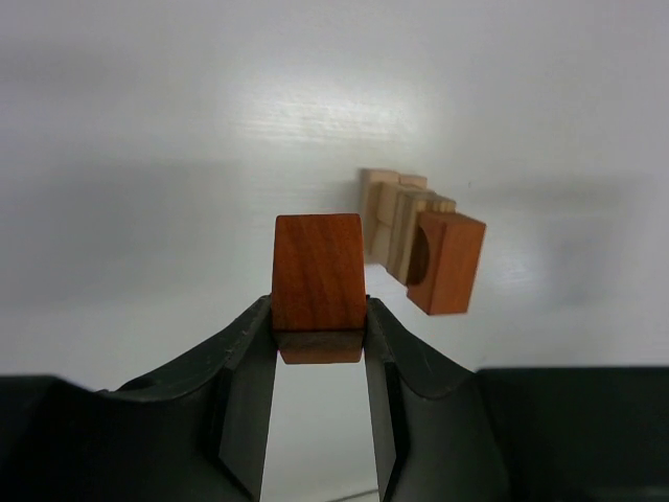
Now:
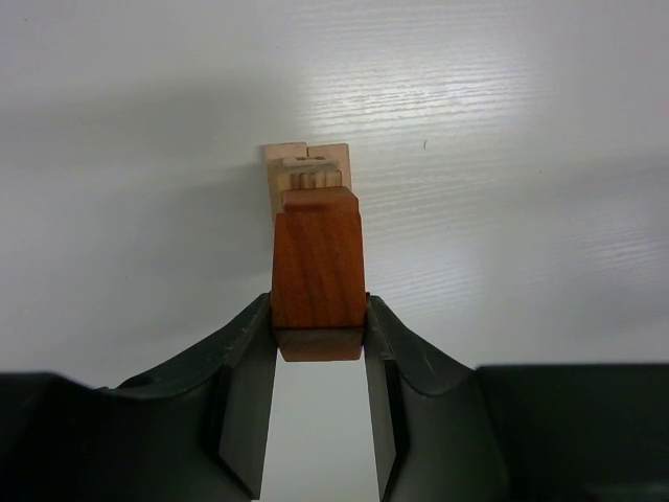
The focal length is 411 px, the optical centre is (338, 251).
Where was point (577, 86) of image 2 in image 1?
[565, 158]
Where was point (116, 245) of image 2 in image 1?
[229, 234]
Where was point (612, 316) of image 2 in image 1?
[558, 319]
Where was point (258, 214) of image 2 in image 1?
hidden
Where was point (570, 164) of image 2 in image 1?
[552, 210]
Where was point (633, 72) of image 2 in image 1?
[596, 155]
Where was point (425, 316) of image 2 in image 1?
hidden
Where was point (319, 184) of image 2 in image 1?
[442, 209]
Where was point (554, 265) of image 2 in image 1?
[531, 280]
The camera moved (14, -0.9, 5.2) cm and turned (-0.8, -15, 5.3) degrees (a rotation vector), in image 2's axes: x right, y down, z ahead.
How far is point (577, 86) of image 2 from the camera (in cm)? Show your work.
In image 1: (565, 158)
Lens distortion: small
With the camera's turn undone = (565, 158) rotated by (0.8, 15, -5.3) degrees = (722, 101)
Parallax in x = 722 − 577 = 145 px
Pixels from centre = 722 − 338 = 384 px
Depth = (focal length × move right − pixels from centre × move ahead) ÷ parallax = (411 × 14 − 384 × 5.2) ÷ 145 = (5754 − 1996.8) ÷ 145 = 3757.2 ÷ 145 = 25.9 cm
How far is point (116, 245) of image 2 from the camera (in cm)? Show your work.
In image 1: (229, 234)
Lens distortion: small
With the camera's turn undone = (229, 234) rotated by (0.8, 15, -5.3) degrees = (338, 234)
Parallax in x = 338 − 116 = 222 px
Pixels from centre = 338 − 338 = 0 px
Depth = (focal length × move right − pixels from centre × move ahead) ÷ parallax = (411 × 14 − 0 × 5.2) ÷ 222 = (5754 − 0) ÷ 222 = 5754 ÷ 222 = 25.9 cm
